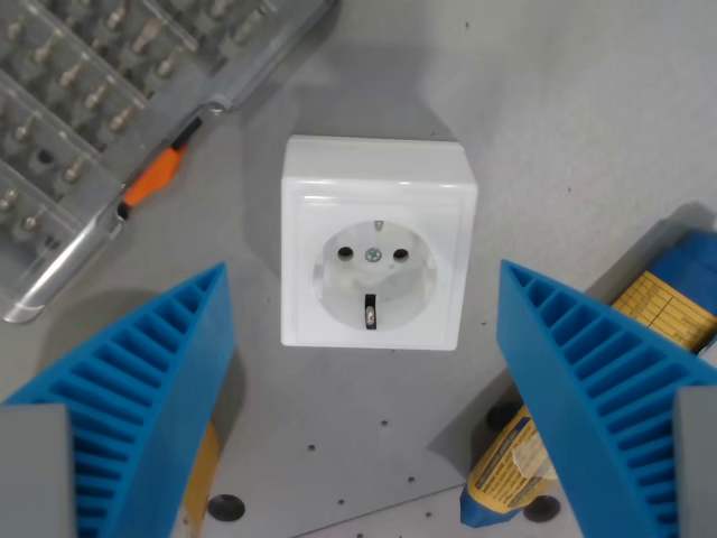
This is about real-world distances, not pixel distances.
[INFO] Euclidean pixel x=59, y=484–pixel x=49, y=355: 22cm
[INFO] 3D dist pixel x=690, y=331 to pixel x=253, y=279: 17cm
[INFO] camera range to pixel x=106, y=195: 24cm
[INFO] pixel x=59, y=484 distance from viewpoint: 8cm
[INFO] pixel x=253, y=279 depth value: 27cm
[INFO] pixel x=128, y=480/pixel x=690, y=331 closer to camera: pixel x=128, y=480
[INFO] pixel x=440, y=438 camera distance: 31cm
